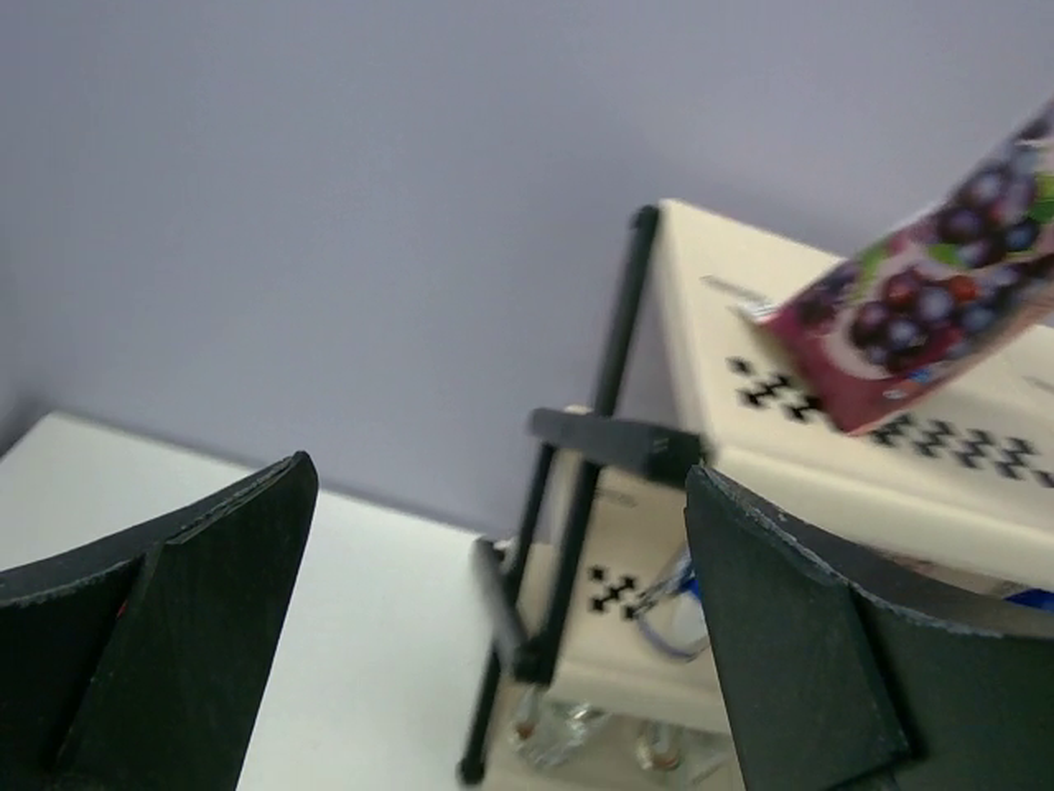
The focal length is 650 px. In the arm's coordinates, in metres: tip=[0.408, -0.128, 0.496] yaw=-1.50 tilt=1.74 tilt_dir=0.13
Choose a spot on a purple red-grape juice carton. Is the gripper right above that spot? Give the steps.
Purple red-grape juice carton: at (949, 287)
Spot straight below the gripper: below the picture
Gap right in the picture ≈ 0.173 m
Gap up in the picture ≈ 0.127 m
Picture right, in the arm's axes = (cos(yaw), sin(yaw)) = (cos(-1.50), sin(-1.50)) = (0.071, -0.997)
Picture up, in the arm's axes = (-sin(yaw), cos(yaw)) = (0.997, 0.071)
Move = gap right × picture right + gap up × picture up = 0.173 × (0.071, -0.997) + 0.127 × (0.997, 0.071) = (0.139, -0.163) m
Target = tip + move = (0.408, -0.128) + (0.139, -0.163) = (0.547, -0.291) m
Length of the move = √(0.139² + (-0.163)²) = 0.214 m
Lined up (within 0.02 m)? 0.214 ≥ 0.02, so no
